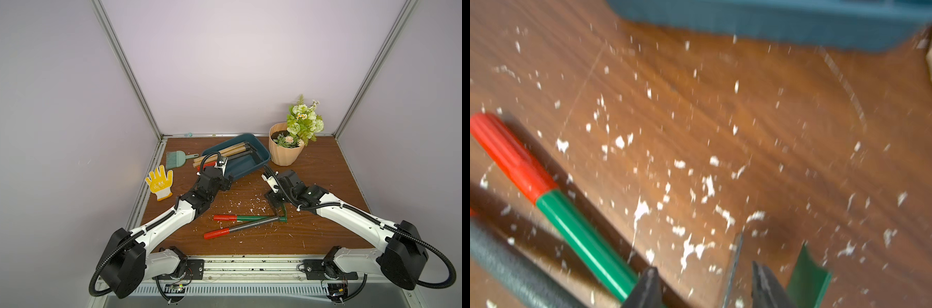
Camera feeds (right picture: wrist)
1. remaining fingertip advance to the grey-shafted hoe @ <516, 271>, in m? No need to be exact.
0.06 m forward.
